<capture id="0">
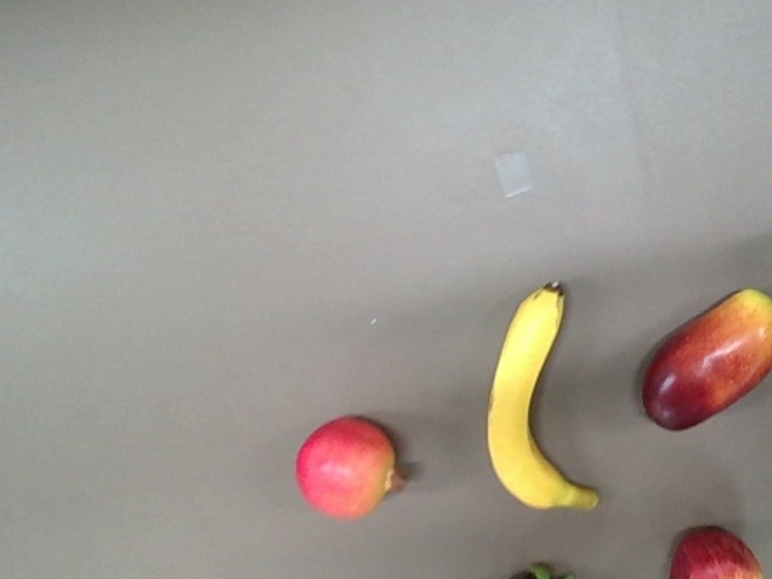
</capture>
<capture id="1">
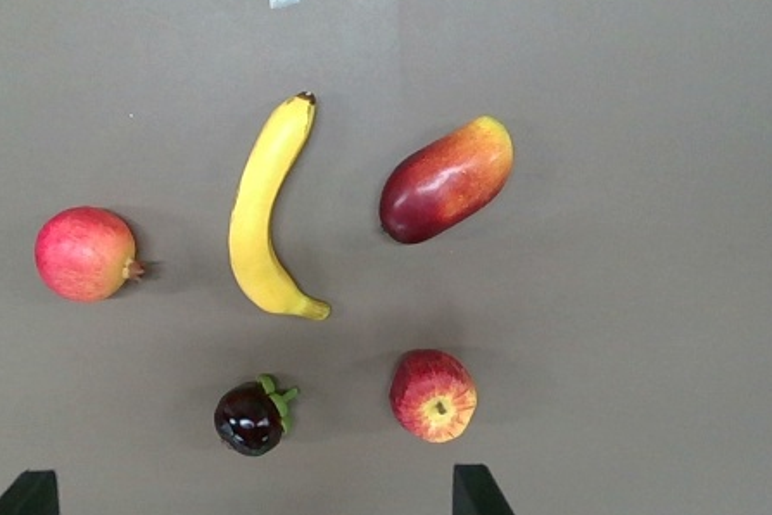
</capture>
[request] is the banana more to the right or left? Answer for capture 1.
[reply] left
